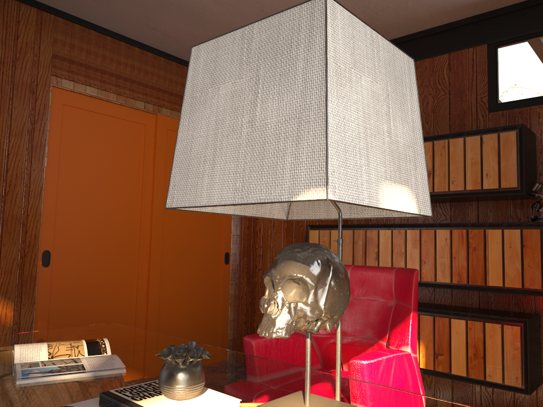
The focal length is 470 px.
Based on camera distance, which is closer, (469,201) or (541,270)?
(541,270)

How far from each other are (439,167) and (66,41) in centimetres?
259

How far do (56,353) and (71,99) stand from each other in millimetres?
2170

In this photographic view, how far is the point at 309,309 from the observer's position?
2.32 feet

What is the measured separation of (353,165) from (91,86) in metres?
3.14

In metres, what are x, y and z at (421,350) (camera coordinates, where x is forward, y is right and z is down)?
(2.82, 0.90, 0.88)

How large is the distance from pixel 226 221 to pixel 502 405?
8.34ft

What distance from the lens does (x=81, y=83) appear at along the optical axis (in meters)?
3.27

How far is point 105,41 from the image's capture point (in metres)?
3.42

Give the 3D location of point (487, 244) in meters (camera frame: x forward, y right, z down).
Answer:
(2.62, 1.21, 0.23)

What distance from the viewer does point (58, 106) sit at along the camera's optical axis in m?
3.18

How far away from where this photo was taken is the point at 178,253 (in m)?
3.88

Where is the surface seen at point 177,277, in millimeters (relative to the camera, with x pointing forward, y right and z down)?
(3856, -767, 611)

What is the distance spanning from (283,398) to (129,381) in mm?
728

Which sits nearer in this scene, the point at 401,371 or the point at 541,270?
the point at 401,371

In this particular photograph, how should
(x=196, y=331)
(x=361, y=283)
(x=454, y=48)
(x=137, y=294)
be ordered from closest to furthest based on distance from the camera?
(x=361, y=283), (x=454, y=48), (x=137, y=294), (x=196, y=331)

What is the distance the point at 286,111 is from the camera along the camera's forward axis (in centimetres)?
62

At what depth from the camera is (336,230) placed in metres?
3.28

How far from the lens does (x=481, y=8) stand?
9.81 feet

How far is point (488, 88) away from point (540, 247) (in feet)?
3.66

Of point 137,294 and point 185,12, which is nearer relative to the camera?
point 185,12

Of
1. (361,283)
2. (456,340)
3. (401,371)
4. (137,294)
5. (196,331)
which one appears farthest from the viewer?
(196,331)

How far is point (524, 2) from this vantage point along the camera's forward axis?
114 inches
